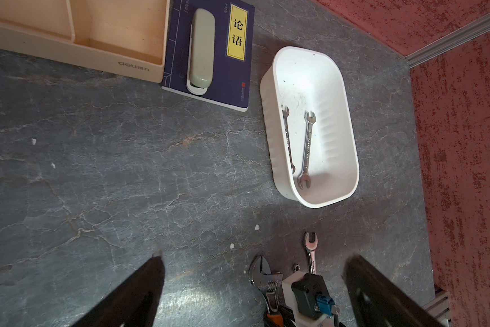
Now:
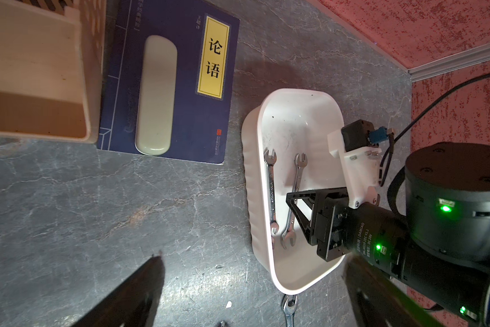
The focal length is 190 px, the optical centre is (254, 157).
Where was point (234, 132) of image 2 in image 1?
[254, 89]
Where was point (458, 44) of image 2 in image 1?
[445, 26]
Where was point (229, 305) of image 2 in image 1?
[257, 228]
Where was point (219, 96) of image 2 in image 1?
[242, 59]
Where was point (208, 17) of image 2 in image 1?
[232, 5]
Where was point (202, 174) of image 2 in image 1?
[232, 117]
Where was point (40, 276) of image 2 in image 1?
[125, 169]
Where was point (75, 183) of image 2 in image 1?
[147, 109]
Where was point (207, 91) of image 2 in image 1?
[233, 55]
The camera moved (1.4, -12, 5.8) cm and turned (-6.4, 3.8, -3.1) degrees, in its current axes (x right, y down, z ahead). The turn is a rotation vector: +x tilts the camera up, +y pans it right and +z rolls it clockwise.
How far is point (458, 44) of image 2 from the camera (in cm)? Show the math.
Same point in image 1: (445, 26)
Lens distortion: small, but non-square pixels can throw off triangulation
Depth: about 50.6 cm
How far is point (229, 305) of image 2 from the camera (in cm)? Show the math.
Same point in image 1: (257, 228)
Lens distortion: small, but non-square pixels can throw off triangulation
Depth: about 26.4 cm
